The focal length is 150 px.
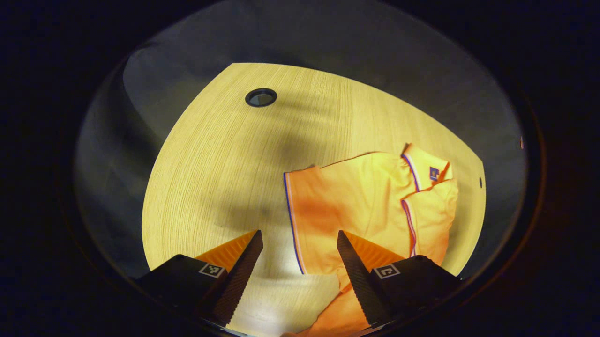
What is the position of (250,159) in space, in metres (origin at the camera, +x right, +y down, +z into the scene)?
(-0.066, -0.019, 0.190)

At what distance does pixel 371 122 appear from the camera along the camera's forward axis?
23.1 centimetres

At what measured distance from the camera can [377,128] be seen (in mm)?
228

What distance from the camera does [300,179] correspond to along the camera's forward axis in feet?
0.614

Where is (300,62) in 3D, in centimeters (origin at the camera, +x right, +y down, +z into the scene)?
(0.1, -31.1, 27.7)

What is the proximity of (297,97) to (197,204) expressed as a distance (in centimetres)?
24.8

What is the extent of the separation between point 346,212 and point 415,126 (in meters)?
0.272

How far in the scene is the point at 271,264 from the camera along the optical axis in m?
0.151

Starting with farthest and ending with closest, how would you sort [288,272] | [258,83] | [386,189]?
[258,83] > [386,189] > [288,272]

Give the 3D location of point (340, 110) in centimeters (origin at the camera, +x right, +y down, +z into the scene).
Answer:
(6.8, -11.9, 23.1)

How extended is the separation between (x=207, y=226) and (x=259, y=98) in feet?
0.794

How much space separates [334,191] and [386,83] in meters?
0.336

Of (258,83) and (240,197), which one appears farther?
(258,83)

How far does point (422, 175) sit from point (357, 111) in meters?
0.174

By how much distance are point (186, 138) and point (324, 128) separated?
22.6 centimetres

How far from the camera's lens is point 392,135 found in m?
0.229

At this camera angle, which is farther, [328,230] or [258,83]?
[258,83]

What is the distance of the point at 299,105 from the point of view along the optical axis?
0.226 m

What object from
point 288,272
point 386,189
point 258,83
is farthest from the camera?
point 258,83

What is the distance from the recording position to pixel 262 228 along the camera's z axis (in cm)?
16.5

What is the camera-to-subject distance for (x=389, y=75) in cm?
23.6

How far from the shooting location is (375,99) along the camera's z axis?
255 mm

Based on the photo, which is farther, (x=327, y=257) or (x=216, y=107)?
(x=216, y=107)
